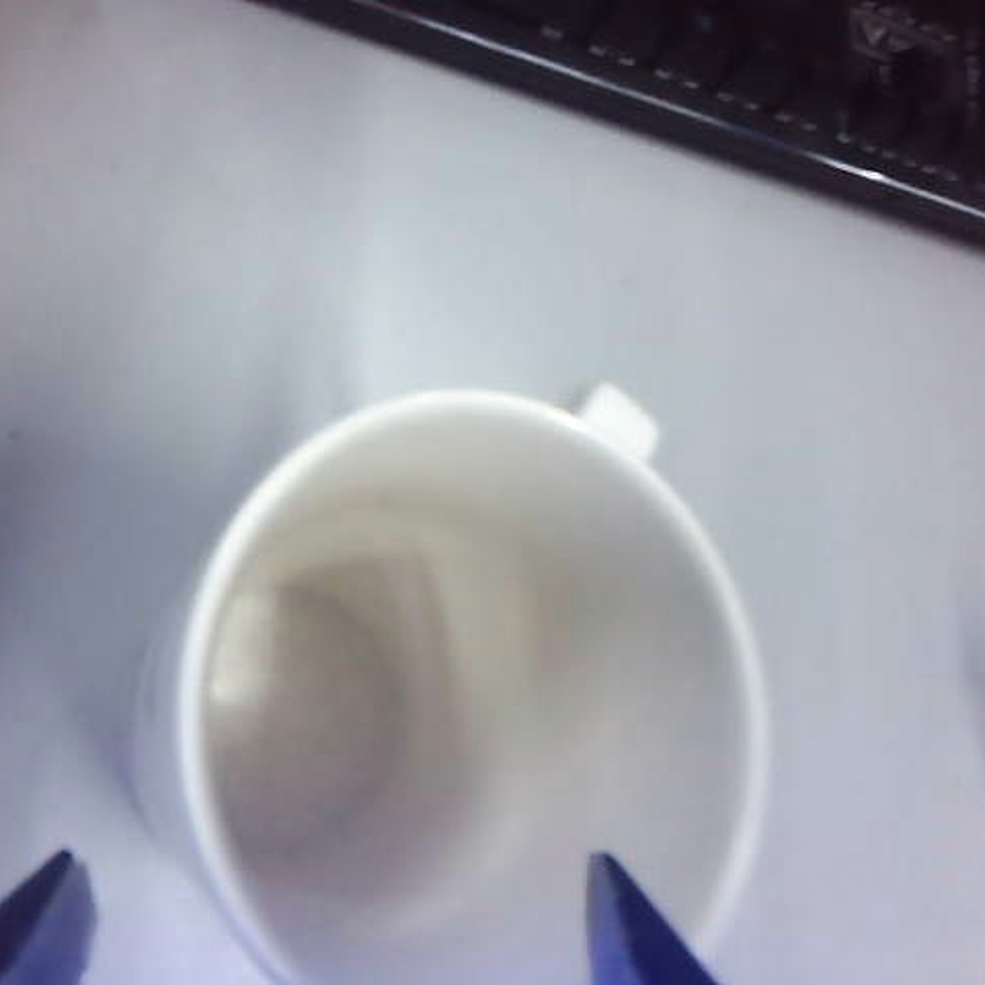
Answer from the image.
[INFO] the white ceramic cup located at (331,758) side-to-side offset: left: 15 mm
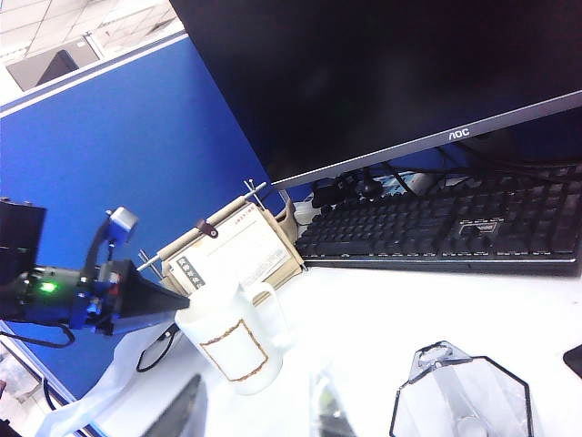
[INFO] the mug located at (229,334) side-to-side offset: left: 70 mm
